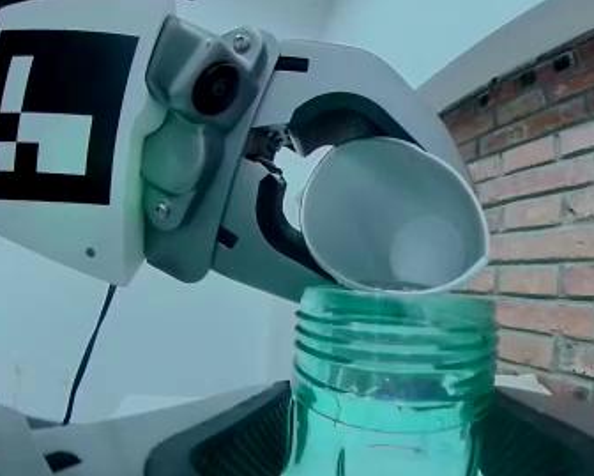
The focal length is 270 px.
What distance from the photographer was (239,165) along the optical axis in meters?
0.122

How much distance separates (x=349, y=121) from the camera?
0.393 feet

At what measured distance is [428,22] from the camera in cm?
47.0

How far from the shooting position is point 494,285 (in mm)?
370

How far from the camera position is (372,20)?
32.20 inches

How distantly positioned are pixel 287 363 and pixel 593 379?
1255mm

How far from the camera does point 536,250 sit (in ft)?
0.994

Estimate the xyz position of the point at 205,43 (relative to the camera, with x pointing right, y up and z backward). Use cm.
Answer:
(-3.7, 7.1, -9.1)

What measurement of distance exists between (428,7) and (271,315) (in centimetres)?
132.3

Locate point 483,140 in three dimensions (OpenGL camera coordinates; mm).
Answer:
(369, 212, -442)

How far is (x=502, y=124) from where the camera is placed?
15.64 inches

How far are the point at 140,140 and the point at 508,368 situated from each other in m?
0.511

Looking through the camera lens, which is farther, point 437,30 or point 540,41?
point 437,30

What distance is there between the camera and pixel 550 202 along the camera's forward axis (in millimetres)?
289

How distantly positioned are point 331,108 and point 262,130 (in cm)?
3.3

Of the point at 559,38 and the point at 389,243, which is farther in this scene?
the point at 559,38

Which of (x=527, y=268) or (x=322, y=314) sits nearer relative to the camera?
(x=322, y=314)
